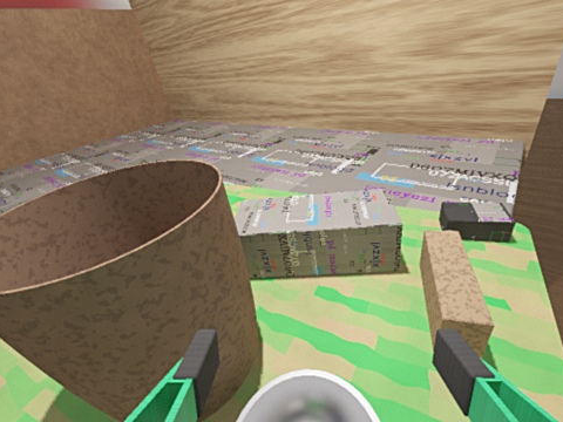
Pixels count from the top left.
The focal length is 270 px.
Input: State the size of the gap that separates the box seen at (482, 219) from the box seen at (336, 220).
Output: ~5.9cm
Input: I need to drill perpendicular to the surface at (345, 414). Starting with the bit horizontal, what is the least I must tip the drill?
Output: ~39 degrees
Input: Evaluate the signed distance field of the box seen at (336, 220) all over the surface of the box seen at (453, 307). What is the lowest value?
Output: ~2.0cm
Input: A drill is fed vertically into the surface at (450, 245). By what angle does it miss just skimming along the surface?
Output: ~90 degrees
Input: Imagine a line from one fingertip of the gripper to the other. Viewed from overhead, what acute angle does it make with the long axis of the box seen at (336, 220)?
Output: ~4 degrees
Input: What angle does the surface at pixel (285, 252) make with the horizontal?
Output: ~90 degrees
